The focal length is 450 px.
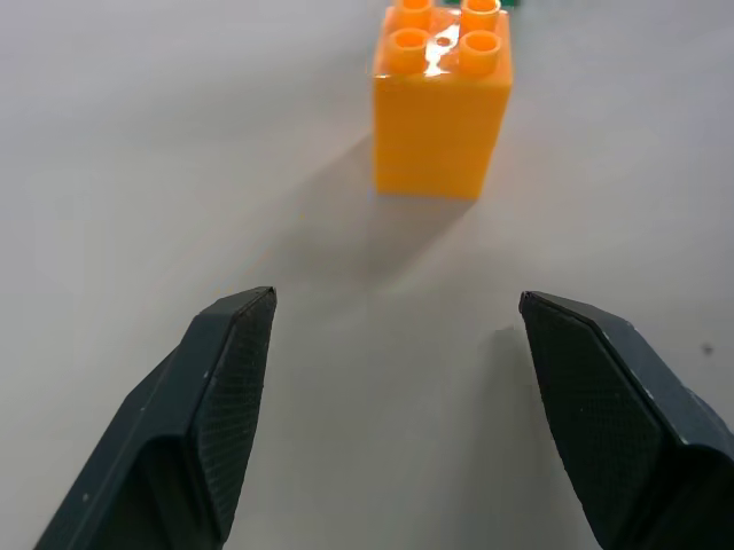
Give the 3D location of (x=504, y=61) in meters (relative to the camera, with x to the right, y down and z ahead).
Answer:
(0.032, -0.050, 0.104)

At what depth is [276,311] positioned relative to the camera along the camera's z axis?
0.377 feet

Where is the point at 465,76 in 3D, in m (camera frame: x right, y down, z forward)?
(0.022, -0.046, 0.102)

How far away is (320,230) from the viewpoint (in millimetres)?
129

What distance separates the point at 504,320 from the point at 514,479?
37mm

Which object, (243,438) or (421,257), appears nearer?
(243,438)

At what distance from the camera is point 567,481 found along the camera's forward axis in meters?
0.09

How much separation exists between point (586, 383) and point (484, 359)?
3.3 centimetres

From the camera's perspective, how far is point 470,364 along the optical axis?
4.10 inches

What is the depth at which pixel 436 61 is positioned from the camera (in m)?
0.10

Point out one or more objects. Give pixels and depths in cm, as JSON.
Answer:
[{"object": "orange cube", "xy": [442, 99], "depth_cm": 10.6}]

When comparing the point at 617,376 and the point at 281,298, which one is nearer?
the point at 617,376

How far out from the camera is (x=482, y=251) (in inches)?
4.79

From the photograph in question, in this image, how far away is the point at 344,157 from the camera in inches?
5.62

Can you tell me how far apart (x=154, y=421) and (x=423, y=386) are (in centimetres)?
6.0

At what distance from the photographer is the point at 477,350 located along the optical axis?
0.11m

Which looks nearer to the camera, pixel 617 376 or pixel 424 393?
pixel 617 376

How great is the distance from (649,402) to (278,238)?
9.7 cm
